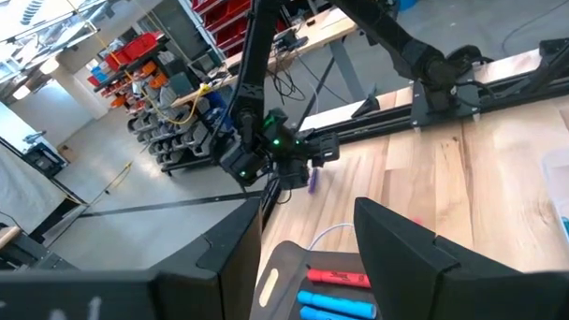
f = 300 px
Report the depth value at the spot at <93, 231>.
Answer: approx. 3.57 meters
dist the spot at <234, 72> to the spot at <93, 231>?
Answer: approx. 2.71 meters
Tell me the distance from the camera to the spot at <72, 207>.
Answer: approx. 3.89 meters
